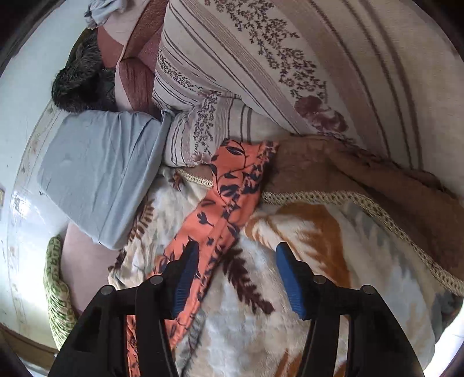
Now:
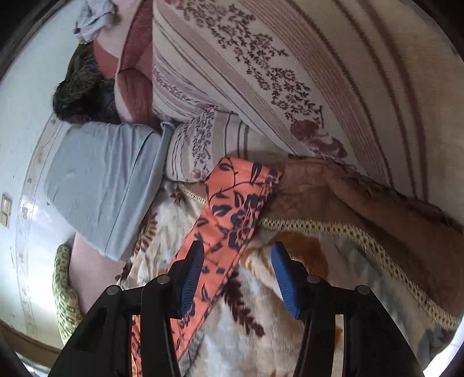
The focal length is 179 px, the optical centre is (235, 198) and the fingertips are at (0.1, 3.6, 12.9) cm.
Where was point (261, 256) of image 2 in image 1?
[269, 223]
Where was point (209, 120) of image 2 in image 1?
[212, 105]
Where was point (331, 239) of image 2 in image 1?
[337, 206]
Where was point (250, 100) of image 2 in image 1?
[258, 79]
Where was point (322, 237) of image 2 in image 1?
[327, 204]
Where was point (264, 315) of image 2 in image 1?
[272, 289]
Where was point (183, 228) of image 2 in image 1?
[182, 212]
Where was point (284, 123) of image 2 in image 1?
[289, 100]
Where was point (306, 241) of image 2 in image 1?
[313, 207]
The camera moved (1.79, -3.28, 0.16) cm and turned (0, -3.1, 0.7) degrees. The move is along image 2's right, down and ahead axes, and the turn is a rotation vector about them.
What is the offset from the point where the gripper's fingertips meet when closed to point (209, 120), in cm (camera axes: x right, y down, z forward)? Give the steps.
Match in image 1: (212, 105)
Lens distortion: too large to triangulate
Depth ~ 29.8 cm
Right of the camera ~ -4.6 cm
Down from the camera ~ -14.0 cm
From the fingertips = (right, down, depth) - fingertips = (-4.6, -14.0, 29.8) - (0.1, 3.6, 12.9) = (-4.7, -17.6, 16.9) cm
Between the fingers? no
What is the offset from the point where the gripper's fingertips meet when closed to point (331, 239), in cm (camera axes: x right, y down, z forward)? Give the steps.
Match in image 1: (337, 206)
Lens distortion: too large to triangulate
Depth ~ 14.7 cm
Right of the camera ~ 9.0 cm
Down from the camera ~ 3.8 cm
From the fingertips = (right, down, depth) - fingertips = (9.0, 3.8, 14.7) - (0.1, 3.6, 12.9) = (8.9, 0.2, 1.8) cm
Between the fingers? no
